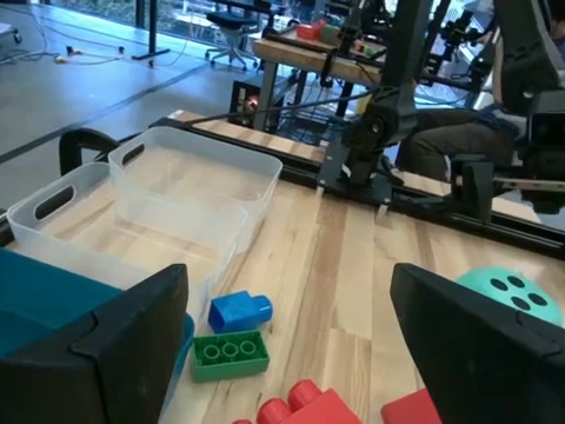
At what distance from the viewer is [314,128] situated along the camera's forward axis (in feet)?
8.93

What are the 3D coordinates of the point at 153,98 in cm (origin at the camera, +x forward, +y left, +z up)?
(328.5, 113.2, 99.6)

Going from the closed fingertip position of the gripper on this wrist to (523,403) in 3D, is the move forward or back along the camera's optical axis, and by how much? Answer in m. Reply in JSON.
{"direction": "back", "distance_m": 0.046}

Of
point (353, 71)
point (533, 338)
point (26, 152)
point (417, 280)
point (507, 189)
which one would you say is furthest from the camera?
point (26, 152)

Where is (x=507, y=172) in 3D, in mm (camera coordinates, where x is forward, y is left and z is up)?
(414, -237, 42)

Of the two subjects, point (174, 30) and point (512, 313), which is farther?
point (174, 30)

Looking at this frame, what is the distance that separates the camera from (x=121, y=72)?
147.72 inches

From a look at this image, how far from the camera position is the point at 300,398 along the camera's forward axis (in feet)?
0.97

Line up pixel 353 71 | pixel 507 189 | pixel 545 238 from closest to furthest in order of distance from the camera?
pixel 507 189 → pixel 545 238 → pixel 353 71

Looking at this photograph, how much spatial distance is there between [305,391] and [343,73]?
5.577 ft

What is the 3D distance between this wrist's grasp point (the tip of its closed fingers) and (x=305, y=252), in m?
0.40

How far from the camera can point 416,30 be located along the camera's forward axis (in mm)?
524

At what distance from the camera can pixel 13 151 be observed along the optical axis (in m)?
2.15

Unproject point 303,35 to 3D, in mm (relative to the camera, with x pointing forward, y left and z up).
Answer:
(2119, -111, 973)

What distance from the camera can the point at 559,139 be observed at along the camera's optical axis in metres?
0.39

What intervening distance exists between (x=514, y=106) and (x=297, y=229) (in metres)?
0.30

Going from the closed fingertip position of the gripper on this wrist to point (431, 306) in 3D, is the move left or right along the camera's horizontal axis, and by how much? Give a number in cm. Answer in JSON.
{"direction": "right", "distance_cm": 3.0}

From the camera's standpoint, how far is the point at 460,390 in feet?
0.26

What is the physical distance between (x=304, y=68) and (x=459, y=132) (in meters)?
0.81

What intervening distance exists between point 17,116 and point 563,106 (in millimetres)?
3061

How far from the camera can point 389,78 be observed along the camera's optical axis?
0.57m

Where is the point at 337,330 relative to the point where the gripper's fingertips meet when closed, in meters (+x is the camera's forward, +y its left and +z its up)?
(0.292, -0.053, -0.104)

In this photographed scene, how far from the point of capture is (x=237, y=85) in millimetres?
2635

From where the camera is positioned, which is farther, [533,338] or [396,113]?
[396,113]

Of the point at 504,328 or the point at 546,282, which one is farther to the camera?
the point at 546,282

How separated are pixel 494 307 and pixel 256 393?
285mm

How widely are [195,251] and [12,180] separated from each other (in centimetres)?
196.3
